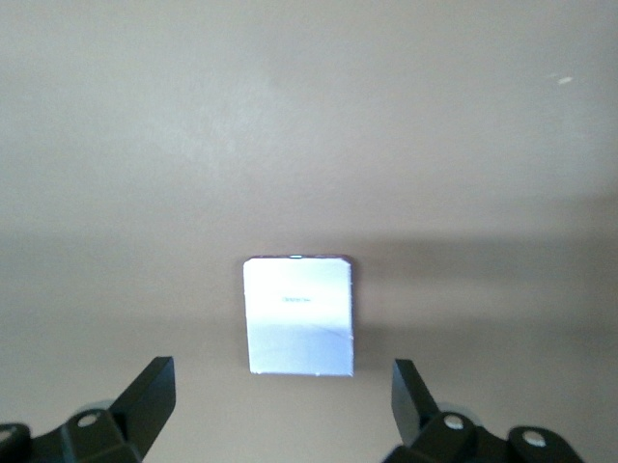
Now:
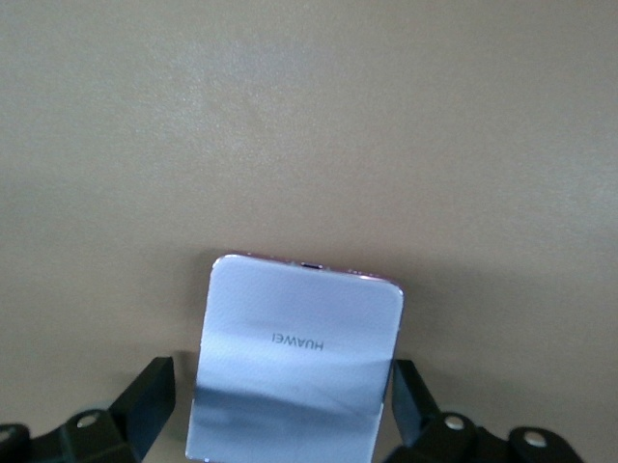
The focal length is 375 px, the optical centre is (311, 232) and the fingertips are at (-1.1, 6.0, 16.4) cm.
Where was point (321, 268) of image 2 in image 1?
[304, 256]
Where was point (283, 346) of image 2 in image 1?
[289, 303]
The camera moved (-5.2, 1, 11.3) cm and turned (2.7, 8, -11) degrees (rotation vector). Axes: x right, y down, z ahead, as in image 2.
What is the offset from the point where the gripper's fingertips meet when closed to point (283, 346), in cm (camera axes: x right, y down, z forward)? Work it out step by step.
In image 1: (289, 303)
Lens distortion: small
Without the rotation = (289, 303) rotated by (-2.7, -8, 11) degrees = (220, 312)
Parallax in x = 220 − 283 = -63 px
Pixels from centre = 220 − 311 = -91 px
Depth = (focal length × move right − pixels from centre × move ahead) / parallax = (375 × (-5.2) − (-91) × 11.3) / (-63) = (-1950 − (-1028.3)) / (-63) = -921.7 / (-63) = 14.6 cm
Right of the camera = (x − centre x) × depth / focal length = (283 − 311) × 14.6 / 375 = -1.1 cm
Down from the camera = (y − centre y) × depth / focal length = (346 − 232) × 14.6 / 375 = 4.4 cm
From the fingertips = (right, down, depth) − fingertips = (-1.1, 4.4, 14.6) − (-1.1, 6.0, 16.4) = (0.0, -1.6, -1.8) cm
Would closing now pinch that exact spot? maybe
